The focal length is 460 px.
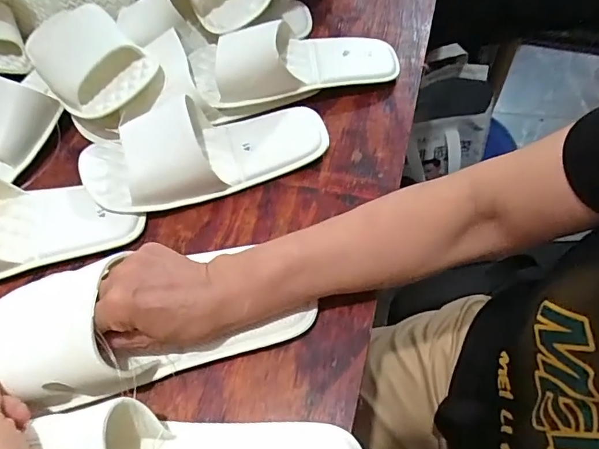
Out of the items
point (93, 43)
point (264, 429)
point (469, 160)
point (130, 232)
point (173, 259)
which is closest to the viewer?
point (264, 429)

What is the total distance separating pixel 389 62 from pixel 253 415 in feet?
1.26

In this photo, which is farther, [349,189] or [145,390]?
[349,189]

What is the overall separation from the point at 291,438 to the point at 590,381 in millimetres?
178

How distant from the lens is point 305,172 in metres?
0.45

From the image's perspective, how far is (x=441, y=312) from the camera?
1.741ft

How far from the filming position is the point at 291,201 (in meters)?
0.43

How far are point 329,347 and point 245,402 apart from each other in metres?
0.07

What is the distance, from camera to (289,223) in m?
0.42

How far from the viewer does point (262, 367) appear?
348 mm

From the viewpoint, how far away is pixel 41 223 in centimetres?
42.4

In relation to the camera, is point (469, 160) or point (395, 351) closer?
point (395, 351)

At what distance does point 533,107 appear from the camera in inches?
55.10

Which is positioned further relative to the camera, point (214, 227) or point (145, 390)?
point (214, 227)

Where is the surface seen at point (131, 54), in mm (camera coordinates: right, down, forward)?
(-170, -172, 464)

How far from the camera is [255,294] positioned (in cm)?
32.8

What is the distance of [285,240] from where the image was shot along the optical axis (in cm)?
35.1

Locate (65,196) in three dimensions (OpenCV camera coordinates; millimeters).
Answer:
(-224, -27, 440)

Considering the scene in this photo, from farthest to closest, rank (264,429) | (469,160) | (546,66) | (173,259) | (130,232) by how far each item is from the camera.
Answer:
(546,66), (469,160), (130,232), (173,259), (264,429)

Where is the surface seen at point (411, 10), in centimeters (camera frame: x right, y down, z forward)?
(14.3, -27.5, 58.7)

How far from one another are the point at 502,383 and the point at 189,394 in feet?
0.74

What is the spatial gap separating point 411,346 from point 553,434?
0.25m

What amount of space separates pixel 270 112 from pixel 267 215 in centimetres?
12.7
